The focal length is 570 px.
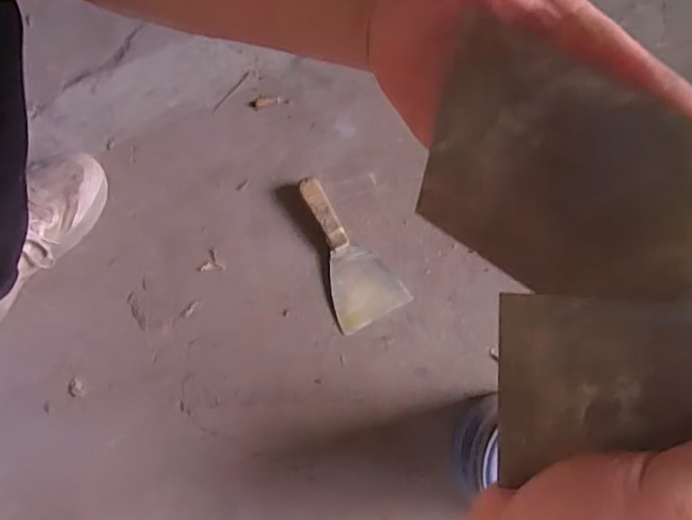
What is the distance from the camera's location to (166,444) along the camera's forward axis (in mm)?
703

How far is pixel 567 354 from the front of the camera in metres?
0.20

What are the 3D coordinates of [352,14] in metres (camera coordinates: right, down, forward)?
(0.003, -0.118, 0.276)

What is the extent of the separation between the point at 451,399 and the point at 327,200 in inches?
11.54

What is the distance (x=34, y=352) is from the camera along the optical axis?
0.72m

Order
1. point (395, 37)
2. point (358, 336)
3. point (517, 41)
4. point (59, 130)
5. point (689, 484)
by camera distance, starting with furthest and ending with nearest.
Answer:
1. point (59, 130)
2. point (358, 336)
3. point (395, 37)
4. point (517, 41)
5. point (689, 484)

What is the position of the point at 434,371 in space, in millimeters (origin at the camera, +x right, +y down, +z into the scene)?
(110, 137, 707)

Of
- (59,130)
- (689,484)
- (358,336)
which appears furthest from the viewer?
(59,130)

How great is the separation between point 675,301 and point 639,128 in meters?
0.06

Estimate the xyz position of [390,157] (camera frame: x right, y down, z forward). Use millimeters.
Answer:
(60, -137, 771)

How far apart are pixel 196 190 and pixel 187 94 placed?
14.5 centimetres

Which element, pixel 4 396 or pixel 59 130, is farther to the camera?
pixel 59 130

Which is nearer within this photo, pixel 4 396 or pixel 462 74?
pixel 462 74

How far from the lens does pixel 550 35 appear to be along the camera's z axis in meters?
0.20

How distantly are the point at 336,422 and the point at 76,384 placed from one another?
1.072 feet

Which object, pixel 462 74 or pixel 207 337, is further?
pixel 207 337

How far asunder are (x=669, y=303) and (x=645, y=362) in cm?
2.2

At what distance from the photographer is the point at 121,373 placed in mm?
711

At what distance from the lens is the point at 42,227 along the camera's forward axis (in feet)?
2.28

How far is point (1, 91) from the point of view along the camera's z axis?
1.228 ft

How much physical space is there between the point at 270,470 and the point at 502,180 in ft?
1.90

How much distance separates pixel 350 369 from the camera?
709mm

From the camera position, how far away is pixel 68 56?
80.2 cm
